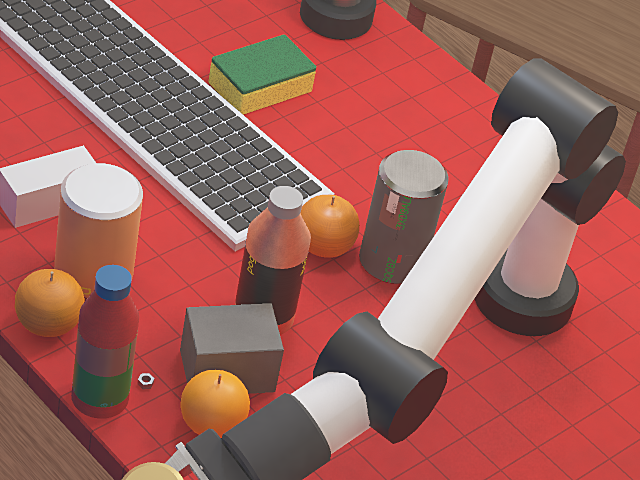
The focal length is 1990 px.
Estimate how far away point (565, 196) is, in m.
1.770
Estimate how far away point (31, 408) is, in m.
2.859
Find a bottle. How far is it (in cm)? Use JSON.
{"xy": [105, 345], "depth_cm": 167.6}
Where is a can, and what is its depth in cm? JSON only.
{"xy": [402, 214], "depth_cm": 185.0}
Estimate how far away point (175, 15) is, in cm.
216.7
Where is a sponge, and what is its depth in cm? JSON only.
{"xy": [262, 74], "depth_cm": 206.1}
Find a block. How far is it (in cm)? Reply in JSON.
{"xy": [38, 185], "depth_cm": 188.0}
